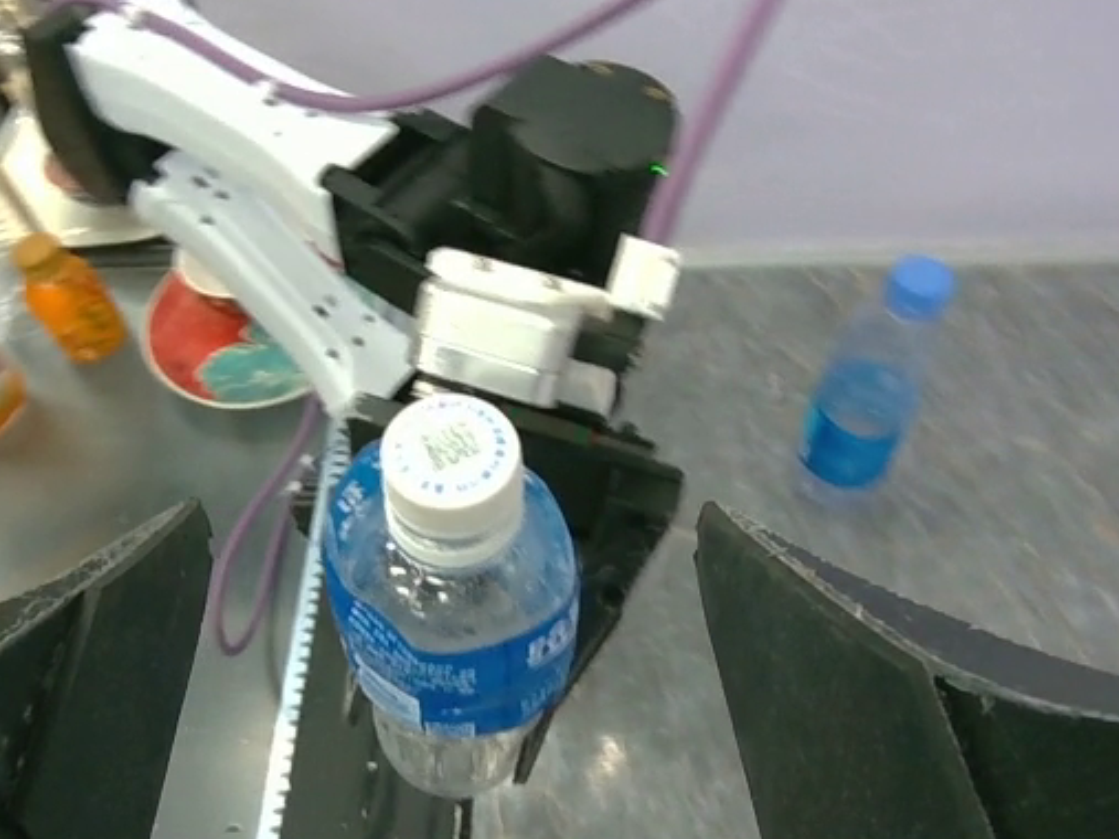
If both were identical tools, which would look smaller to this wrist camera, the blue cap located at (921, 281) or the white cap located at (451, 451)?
the blue cap

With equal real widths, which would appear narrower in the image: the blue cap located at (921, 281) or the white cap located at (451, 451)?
the blue cap

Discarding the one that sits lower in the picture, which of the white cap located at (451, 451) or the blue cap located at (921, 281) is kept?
the blue cap

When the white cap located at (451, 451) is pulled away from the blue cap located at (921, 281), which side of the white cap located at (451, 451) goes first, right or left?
left

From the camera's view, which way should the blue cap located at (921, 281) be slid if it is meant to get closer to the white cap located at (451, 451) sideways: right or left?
left

